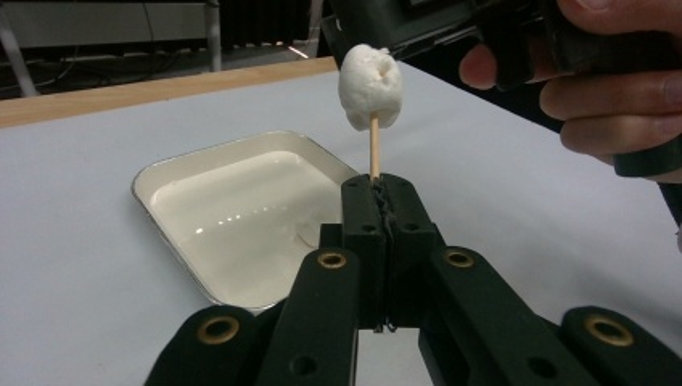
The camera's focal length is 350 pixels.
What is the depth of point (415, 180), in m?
0.33
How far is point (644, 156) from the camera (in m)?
0.14
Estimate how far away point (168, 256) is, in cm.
21.7
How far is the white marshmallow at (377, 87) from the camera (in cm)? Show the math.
True size: about 1.7 cm
Endpoints: (338, 87), (401, 87)
Size in the image = 401 - 338 = 63 px
Depth = focal length * true size / size in the image = 350 * 1.7 / 63 = 9.4 cm
